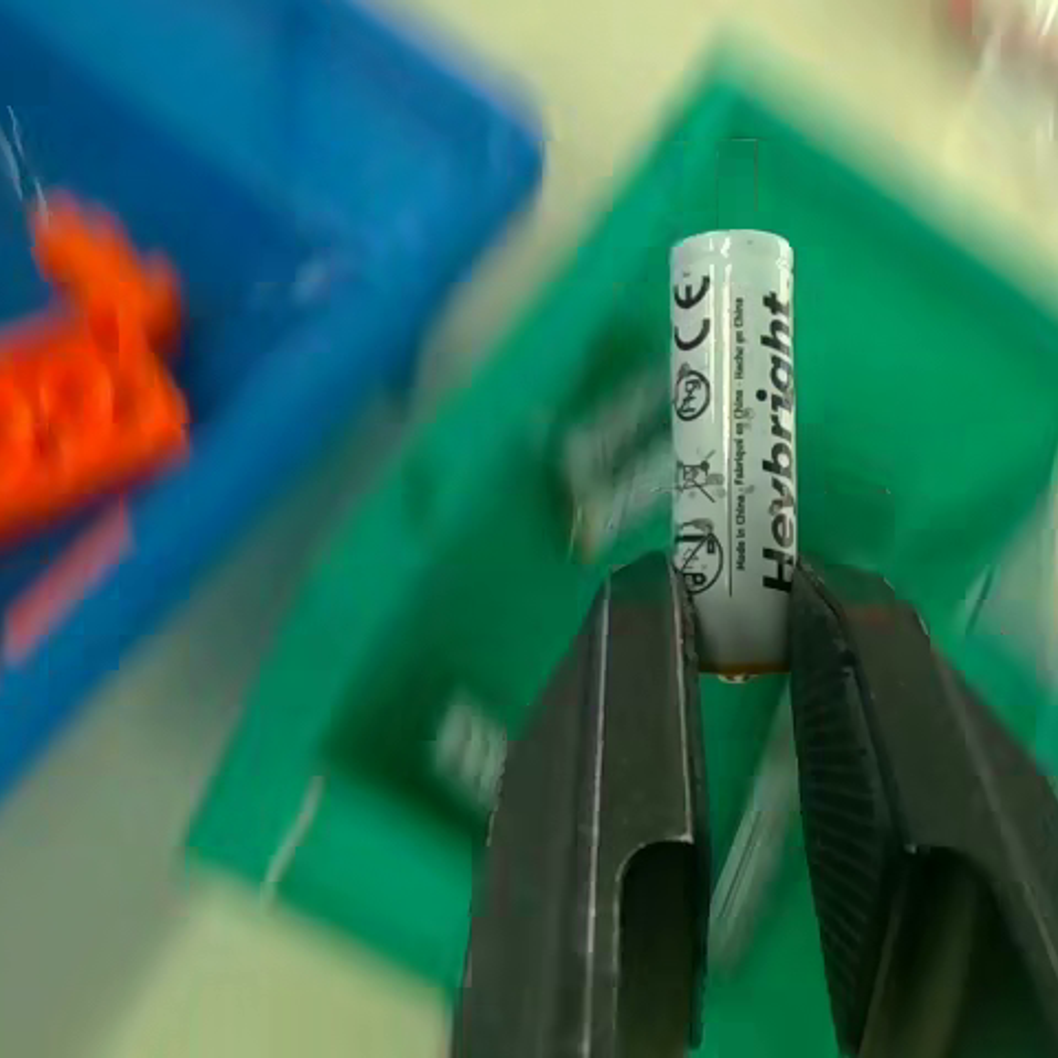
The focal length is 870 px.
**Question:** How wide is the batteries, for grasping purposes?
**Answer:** 1.4 cm.

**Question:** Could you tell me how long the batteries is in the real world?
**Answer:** 5.2 cm.

